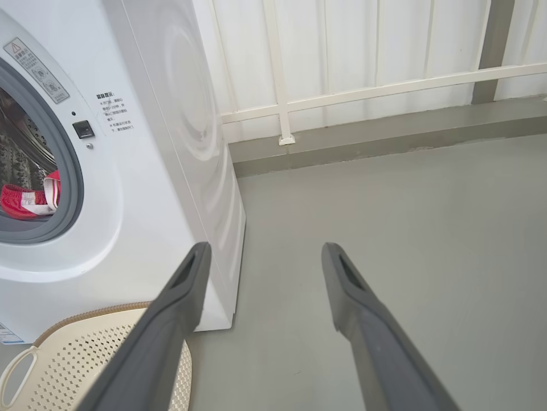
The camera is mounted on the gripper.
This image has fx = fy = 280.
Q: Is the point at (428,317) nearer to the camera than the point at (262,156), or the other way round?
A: point at (428,317)
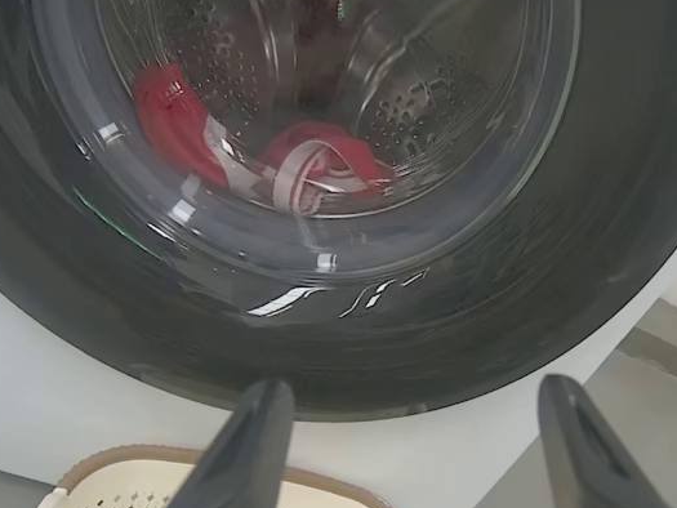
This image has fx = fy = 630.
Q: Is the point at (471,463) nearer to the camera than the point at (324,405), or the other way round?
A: point at (324,405)
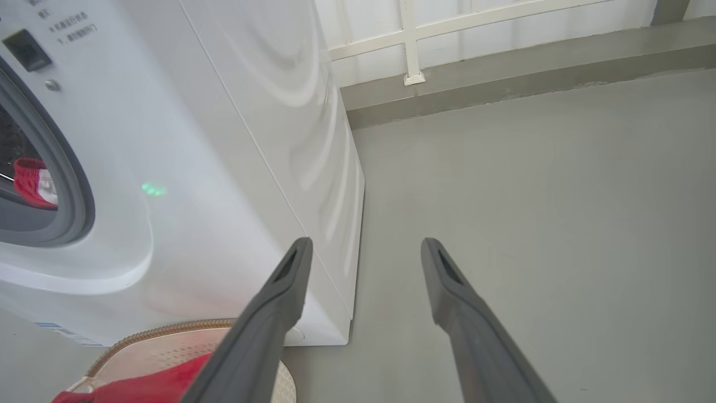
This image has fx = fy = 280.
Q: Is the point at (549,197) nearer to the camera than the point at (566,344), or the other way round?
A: point at (566,344)
